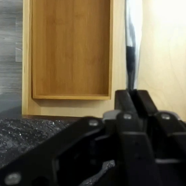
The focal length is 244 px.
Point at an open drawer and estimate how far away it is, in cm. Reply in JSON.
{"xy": [174, 62], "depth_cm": 50.6}
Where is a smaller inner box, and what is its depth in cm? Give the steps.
Pixel: (72, 35)
Edge pixels: (32, 31), (110, 31)
Size in the image = 110 − 32 = 78 px
Real size ≈ 15.9 cm
Distance from the camera = focal length × real size ÷ size in the image = 244 × 15.9 ÷ 78 = 49.7 cm
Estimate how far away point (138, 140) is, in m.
0.099
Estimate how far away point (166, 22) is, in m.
0.504
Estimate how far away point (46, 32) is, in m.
0.519
